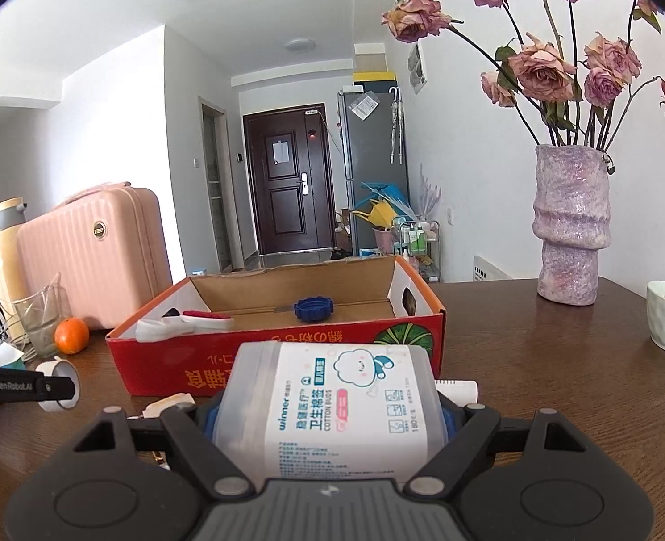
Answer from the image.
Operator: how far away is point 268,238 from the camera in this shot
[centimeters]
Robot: 485.0 cm
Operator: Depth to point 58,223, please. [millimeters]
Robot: 418 mm
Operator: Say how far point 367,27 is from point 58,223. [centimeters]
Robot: 343.4 cm
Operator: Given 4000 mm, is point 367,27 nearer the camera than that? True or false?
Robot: true
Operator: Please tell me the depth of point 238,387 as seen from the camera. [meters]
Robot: 0.106 m
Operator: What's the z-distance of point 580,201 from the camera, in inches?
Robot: 14.5 in
